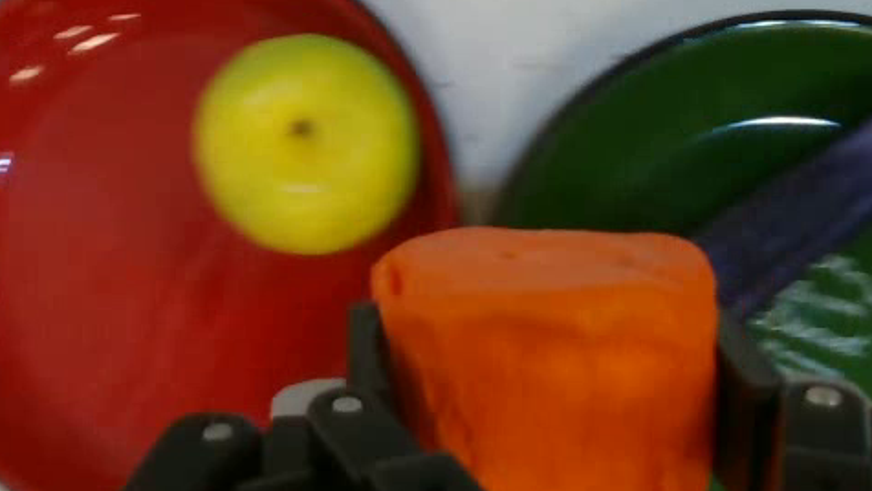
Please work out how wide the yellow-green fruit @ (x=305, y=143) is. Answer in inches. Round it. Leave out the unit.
3
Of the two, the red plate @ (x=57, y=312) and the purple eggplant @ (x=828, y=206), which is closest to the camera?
purple eggplant
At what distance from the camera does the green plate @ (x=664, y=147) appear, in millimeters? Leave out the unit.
424
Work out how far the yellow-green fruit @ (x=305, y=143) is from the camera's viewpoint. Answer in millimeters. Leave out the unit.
402
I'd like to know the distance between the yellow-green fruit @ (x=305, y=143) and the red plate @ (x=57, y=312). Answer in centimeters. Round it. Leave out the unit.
15
